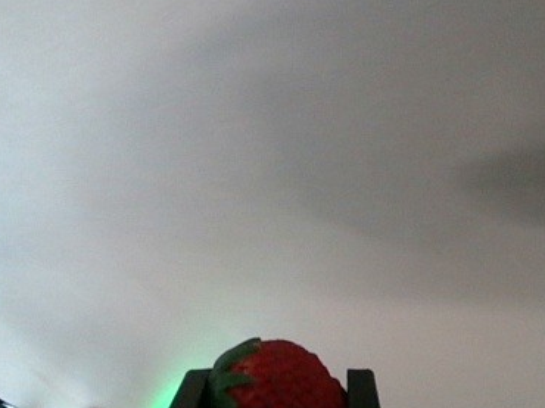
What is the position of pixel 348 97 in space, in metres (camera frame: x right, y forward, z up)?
(0.025, 0.183, 0.034)

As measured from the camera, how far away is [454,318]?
24.8 centimetres

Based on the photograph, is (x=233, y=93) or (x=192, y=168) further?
(x=192, y=168)

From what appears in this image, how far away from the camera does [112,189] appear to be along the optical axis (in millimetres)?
310

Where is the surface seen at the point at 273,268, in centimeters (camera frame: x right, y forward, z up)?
(0.1, 29.3, -3.3)

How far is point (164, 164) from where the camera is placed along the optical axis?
268mm

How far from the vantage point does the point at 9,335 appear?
769 millimetres

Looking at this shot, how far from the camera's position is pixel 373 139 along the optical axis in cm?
19.1

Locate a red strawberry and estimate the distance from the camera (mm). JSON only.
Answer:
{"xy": [279, 404], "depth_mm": 140}

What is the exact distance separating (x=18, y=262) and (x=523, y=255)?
1.398 feet

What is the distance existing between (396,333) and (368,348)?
0.031 metres

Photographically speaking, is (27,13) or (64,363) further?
(64,363)

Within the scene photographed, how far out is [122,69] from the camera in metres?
0.230

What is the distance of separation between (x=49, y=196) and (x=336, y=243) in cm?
19.9

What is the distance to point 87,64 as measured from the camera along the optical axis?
0.779ft

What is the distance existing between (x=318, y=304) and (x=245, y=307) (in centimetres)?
6.1

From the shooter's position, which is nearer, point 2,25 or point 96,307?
point 2,25

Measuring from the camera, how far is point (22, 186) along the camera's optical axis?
1.205 feet
